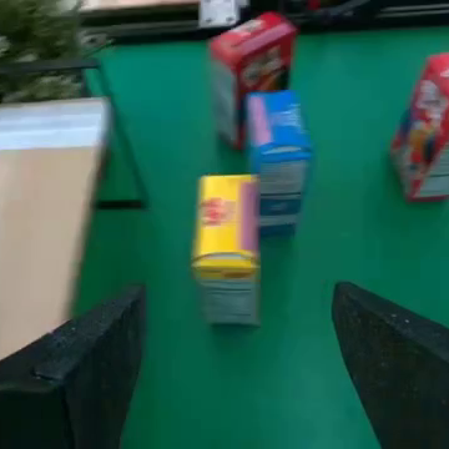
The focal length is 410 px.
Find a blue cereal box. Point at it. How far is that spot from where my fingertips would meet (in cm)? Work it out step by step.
Where the fingertips would meet: at (241, 299), depth ≈ 11.0 cm
Blue cereal box: at (280, 142), depth ≈ 30.1 cm
Ahead = object depth - fingertip depth = 30.1 - 11.0 = 19.1 cm
Right of the fingertips ≈ 4.6 cm
Down from the fingertips ≈ -8.3 cm
Distance = √(ahead² + right² + down²) = √(19.1² + 4.6² + (-8.3)²) = 21.3 cm
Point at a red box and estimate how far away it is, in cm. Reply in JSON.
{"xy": [252, 49], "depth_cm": 36.7}
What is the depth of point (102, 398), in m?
0.073
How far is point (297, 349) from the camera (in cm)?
34.5
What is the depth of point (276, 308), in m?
0.365
